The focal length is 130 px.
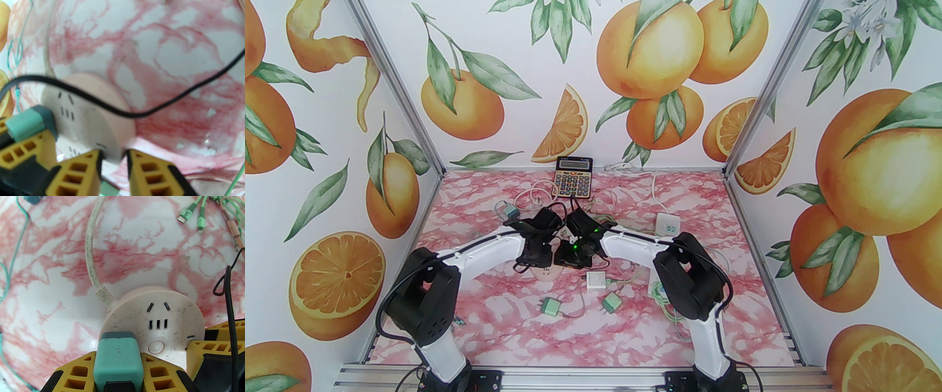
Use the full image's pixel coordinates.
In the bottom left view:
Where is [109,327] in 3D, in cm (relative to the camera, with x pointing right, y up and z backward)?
(-0.7, -2.6, -9.8)

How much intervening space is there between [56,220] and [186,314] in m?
0.168

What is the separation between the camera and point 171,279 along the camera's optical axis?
0.395ft

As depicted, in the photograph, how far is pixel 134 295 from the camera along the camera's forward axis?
9.5 centimetres

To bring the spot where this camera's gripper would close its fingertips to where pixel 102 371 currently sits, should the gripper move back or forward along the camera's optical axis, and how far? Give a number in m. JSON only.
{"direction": "back", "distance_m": 0.037}

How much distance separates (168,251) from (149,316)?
0.223 ft

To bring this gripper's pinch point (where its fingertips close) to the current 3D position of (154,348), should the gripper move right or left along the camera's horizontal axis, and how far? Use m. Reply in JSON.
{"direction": "right", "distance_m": 0.036}

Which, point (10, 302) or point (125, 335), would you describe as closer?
point (125, 335)

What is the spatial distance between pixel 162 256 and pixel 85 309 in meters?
0.095

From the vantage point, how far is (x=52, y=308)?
5.38 inches

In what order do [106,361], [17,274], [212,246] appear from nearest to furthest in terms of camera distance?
[106,361]
[212,246]
[17,274]

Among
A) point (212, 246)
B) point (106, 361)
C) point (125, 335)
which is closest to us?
point (106, 361)

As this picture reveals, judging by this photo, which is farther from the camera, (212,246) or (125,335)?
(212,246)

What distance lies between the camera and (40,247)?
12.6cm

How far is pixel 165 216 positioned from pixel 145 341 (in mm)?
124

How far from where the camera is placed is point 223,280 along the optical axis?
0.373ft

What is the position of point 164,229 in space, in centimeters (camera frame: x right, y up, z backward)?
(4.7, 6.6, -11.3)

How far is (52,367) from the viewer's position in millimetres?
154

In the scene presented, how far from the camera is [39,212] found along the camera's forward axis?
11.9 centimetres

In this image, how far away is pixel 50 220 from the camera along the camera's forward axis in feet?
0.394

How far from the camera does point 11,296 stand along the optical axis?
14.2cm

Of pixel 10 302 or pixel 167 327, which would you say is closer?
pixel 167 327

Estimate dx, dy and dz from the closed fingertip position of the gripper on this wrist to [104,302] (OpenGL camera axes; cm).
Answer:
(-0.8, 3.9, -2.6)

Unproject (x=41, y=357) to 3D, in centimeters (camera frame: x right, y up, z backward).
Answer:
(-12.0, -9.8, -15.3)

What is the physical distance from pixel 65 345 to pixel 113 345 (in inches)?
3.89

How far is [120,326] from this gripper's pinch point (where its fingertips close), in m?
0.023

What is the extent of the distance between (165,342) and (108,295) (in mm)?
66
